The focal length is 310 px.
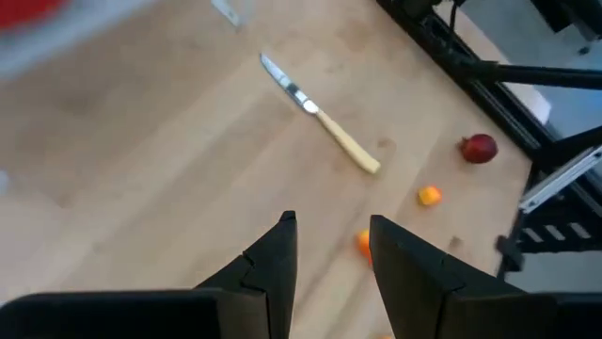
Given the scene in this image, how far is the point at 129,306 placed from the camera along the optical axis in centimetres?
3.5

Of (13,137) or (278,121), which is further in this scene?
(278,121)

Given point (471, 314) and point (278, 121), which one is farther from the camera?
point (278, 121)

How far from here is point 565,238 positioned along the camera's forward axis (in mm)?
620

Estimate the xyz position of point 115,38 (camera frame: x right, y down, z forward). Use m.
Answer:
(-0.208, -0.149, 0.334)

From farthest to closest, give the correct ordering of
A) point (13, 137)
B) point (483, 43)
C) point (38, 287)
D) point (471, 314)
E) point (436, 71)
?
point (483, 43) > point (436, 71) > point (13, 137) > point (38, 287) > point (471, 314)

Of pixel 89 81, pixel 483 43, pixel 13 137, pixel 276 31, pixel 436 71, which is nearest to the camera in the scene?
pixel 13 137

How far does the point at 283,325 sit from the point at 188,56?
36.1 cm

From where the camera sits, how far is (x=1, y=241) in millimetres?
248

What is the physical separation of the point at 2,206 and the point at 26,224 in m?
0.024

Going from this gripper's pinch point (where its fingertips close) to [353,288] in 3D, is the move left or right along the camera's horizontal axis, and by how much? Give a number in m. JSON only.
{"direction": "right", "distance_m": 0.048}

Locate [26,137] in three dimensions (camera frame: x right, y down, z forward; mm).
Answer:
(-253, -32, 275)

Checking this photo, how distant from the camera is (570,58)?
2.560 m

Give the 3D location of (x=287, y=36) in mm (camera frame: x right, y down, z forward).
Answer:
(-23, -192, 428)

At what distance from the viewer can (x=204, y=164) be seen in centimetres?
33.1

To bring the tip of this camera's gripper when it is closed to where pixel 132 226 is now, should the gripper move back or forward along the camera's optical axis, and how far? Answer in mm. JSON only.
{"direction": "forward", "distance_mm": 177}

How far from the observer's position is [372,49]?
19.13 inches

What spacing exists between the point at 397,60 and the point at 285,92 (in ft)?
0.724

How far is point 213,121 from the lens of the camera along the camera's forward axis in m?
0.350

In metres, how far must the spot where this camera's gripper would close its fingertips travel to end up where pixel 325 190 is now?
0.270

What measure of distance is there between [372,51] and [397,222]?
0.893 ft

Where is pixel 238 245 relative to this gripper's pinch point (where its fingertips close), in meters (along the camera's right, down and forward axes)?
(-0.078, 0.057, 0.210)

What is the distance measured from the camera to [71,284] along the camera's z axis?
0.841 feet

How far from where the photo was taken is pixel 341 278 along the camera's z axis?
353mm

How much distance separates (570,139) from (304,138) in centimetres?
46.6

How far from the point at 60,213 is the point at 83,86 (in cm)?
13.0

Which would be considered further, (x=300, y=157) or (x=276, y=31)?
(x=276, y=31)
